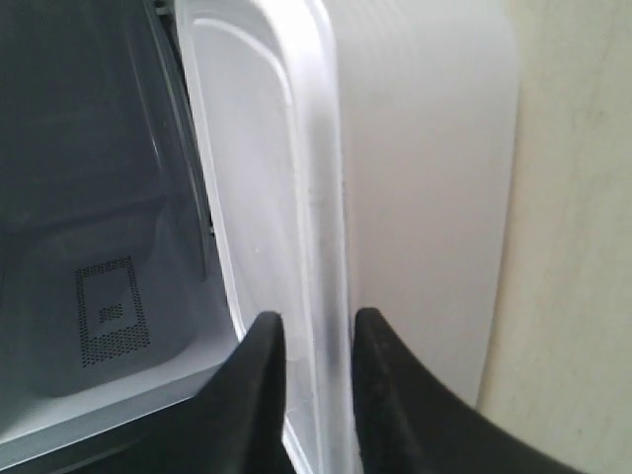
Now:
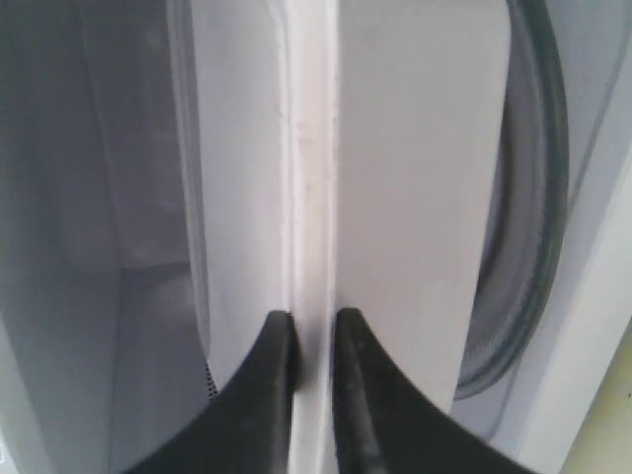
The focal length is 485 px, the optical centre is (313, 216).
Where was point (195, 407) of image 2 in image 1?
[69, 321]
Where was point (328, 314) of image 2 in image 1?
moved
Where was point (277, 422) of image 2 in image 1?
on the gripper
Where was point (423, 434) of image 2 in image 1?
on the gripper
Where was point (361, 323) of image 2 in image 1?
on the gripper
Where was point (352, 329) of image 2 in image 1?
on the gripper
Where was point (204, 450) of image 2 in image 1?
on the gripper
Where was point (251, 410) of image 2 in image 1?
on the gripper
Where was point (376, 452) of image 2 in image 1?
on the gripper
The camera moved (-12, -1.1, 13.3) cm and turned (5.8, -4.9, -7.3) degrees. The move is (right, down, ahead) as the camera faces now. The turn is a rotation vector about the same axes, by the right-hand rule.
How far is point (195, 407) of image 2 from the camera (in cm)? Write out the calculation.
In image 1: (69, 321)
Lens distortion: small
Without the rotation = (69, 321) rotated by (-5.8, 4.9, 7.3) degrees = (100, 339)
Shift in x = 100 - 195 = -95 px
Pixels from centre = 100 - 313 = -213 px
Depth = (focal length · move right - pixels from centre · move ahead) / shift = (485 · (-12) - (-213) · 13.3) / (-95) = (-5820 - (-2832.9)) / (-95) = -2987.1 / (-95) = 31.4 cm
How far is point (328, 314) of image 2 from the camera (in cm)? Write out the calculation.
In image 1: it moved, so can't triangulate
Depth by eye ≈ 11.0 cm
